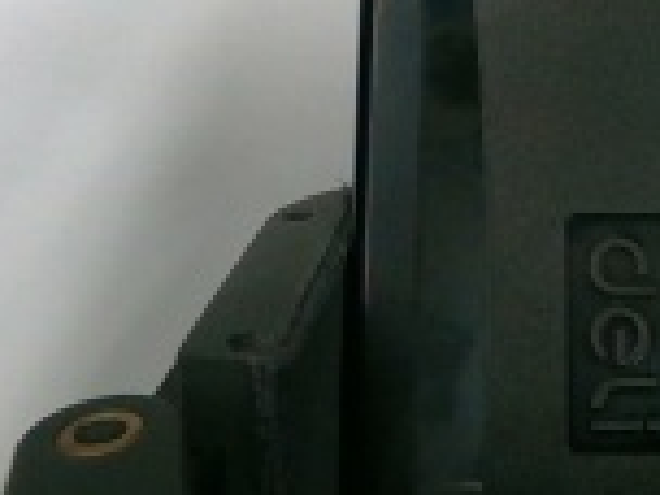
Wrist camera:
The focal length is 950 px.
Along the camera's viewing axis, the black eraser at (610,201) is 3 in out.
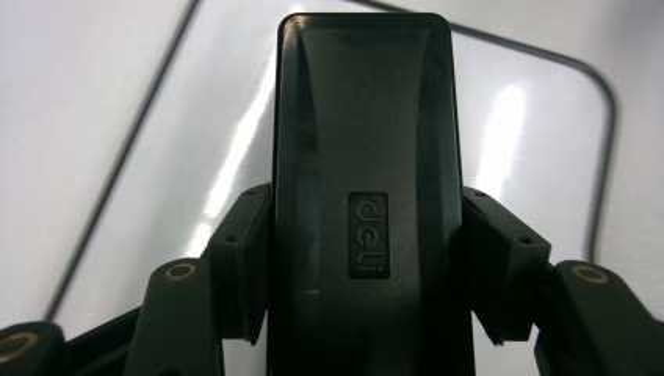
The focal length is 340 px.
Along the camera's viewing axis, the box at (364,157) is 3 in out.
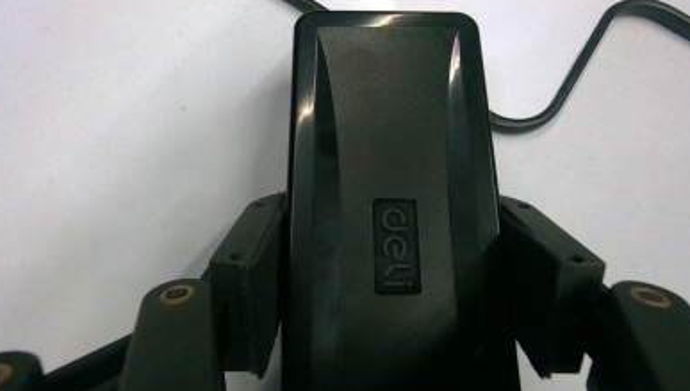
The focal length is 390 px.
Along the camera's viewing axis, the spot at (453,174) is 3 in out.
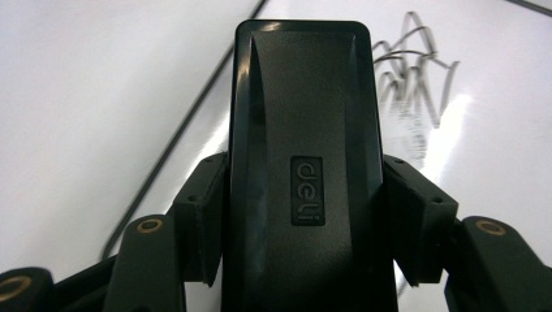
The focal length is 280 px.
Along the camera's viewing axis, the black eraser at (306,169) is 3 in out.
